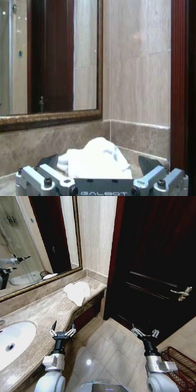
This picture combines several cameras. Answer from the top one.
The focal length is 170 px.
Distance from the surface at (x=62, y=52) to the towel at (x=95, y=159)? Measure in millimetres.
The distance is about 1105 millimetres.
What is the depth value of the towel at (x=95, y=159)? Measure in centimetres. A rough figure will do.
I'd say 61 centimetres.
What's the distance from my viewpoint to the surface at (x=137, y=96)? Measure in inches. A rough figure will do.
Approximately 38 inches.
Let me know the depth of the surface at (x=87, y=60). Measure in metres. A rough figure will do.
The camera is 1.21 metres from the surface at (x=87, y=60).
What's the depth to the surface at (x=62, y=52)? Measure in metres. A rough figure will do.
About 1.56 metres from the camera.
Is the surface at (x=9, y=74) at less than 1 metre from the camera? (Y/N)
N
